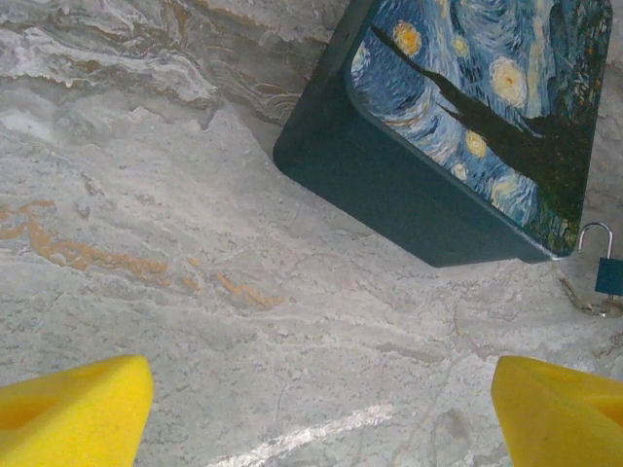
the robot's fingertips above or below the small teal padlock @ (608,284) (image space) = below
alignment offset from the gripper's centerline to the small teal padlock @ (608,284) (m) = 0.21 to the right, 0.08 down
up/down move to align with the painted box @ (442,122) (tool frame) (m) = 0.05 up
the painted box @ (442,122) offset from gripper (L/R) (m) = 0.05 to the right
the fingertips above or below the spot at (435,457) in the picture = above
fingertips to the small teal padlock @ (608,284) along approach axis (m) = 0.17
